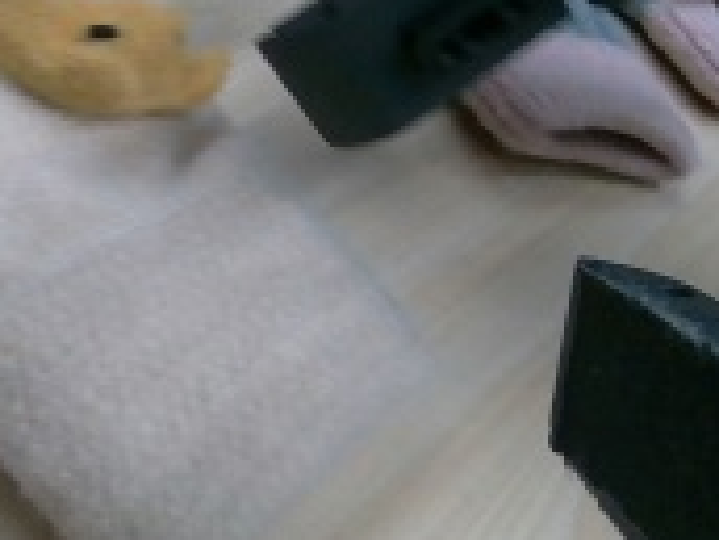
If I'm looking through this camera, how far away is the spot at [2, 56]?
15 cm
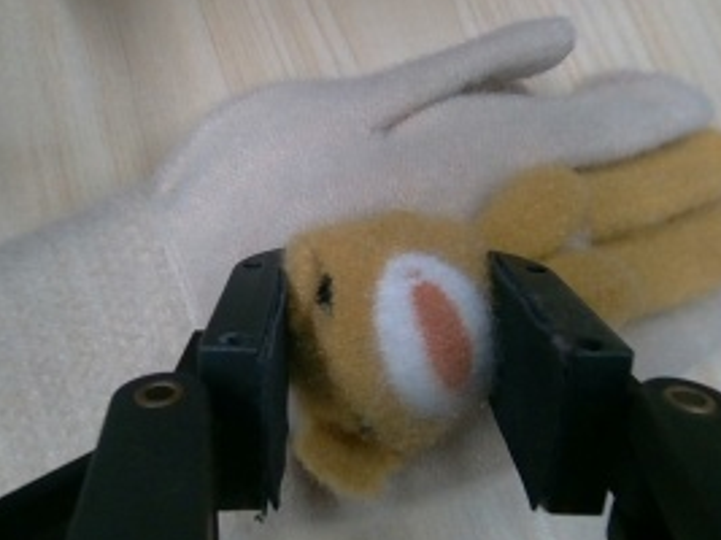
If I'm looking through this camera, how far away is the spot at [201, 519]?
5 cm
